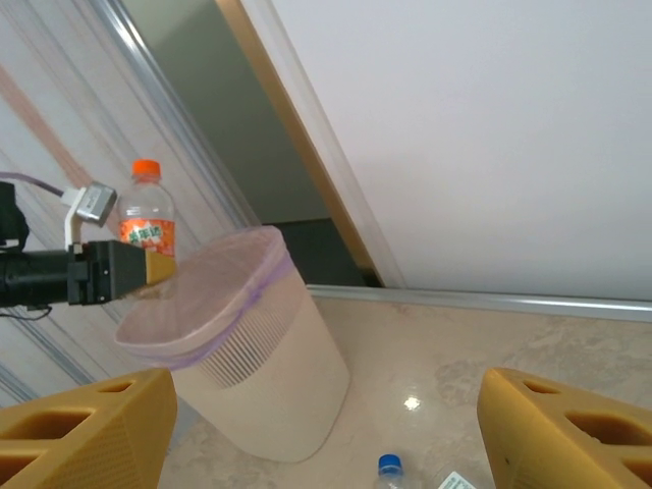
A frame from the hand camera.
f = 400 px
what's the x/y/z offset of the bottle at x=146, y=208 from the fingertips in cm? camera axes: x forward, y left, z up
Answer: (33.5, 19.1, 7.0)
